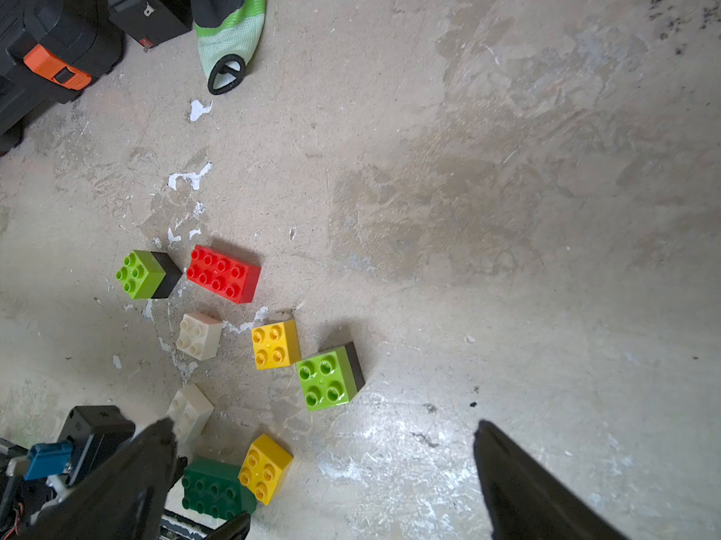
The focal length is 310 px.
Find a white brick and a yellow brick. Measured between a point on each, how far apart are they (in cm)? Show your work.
White brick: at (199, 327), depth ≈ 27.6 cm
Yellow brick: at (263, 470), depth ≈ 24.0 cm
Gap across the image ≈ 11.5 cm
Depth gap = 27.6 - 24.0 = 3.6 cm
Total distance = √(gap across the image² + depth gap²) = √(11.5² + 3.6²) = 12.1 cm
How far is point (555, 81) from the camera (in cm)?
19.6
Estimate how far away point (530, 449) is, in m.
0.19
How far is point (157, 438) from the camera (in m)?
0.09
